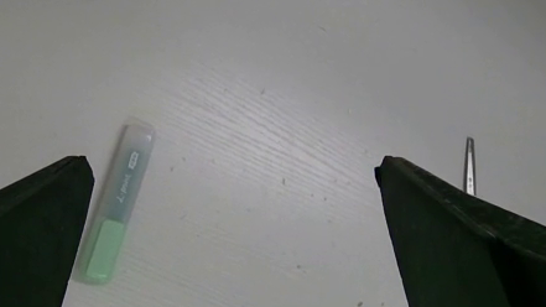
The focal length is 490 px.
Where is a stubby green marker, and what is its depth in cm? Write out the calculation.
Position in the image: (115, 206)
Endpoints: (89, 282), (142, 122)
Apparent span = √((142 − 89)² + (282 − 122)²) = 169 px
Real span ≈ 12.1 cm
Depth = focal length × real span ÷ apparent span = 490 × 12.1 ÷ 169 = 35.1 cm
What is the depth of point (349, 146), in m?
0.447
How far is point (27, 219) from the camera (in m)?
0.109
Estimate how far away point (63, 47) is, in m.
0.364
